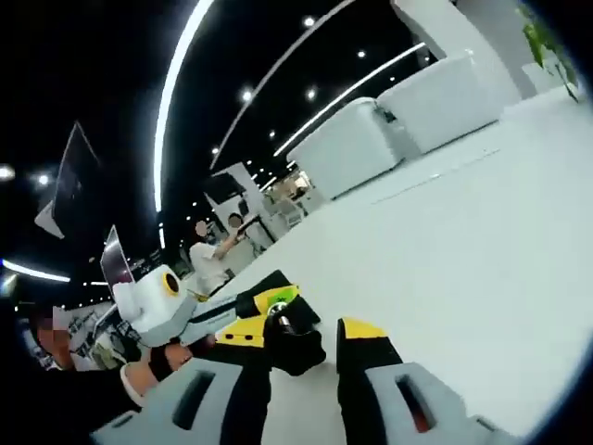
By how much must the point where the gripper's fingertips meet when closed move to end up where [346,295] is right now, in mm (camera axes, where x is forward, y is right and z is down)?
(51, 29, 15)

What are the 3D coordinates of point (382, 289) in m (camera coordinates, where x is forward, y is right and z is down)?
(0.152, 0.066, 0.057)

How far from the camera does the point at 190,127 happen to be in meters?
2.671

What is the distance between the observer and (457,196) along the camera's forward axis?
0.636ft

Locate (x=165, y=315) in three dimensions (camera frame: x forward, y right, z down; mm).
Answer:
(130, -128, 85)

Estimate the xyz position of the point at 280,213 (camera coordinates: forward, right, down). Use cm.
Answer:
(349.9, -44.7, -17.1)

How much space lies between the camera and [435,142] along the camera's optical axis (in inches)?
19.07

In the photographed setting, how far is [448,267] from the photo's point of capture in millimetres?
118

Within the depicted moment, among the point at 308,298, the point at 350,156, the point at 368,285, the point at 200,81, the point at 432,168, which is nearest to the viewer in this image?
the point at 368,285

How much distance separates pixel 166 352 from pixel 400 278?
9.43 inches

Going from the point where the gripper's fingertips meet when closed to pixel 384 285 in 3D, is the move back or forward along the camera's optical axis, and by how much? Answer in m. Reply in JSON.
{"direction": "forward", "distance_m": 0.028}

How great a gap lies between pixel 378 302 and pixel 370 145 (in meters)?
0.606

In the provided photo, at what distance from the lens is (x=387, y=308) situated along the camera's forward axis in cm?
12.8

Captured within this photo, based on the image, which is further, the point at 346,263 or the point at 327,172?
the point at 327,172

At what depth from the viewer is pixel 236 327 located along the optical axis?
83 mm

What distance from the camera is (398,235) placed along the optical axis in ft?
0.719

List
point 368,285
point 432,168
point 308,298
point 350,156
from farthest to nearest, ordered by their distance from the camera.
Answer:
point 350,156, point 432,168, point 308,298, point 368,285

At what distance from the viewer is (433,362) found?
6.5 centimetres

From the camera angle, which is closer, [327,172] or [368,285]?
[368,285]

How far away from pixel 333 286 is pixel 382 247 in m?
0.074

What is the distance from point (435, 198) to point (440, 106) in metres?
0.421

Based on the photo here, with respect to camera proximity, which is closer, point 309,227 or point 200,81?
point 309,227

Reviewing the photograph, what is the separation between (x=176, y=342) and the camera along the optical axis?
135 mm

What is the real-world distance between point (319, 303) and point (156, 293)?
0.166 m

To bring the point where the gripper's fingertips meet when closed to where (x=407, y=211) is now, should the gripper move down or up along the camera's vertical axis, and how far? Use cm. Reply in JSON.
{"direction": "up", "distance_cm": 7.2}

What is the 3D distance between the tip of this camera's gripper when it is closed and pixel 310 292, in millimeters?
102
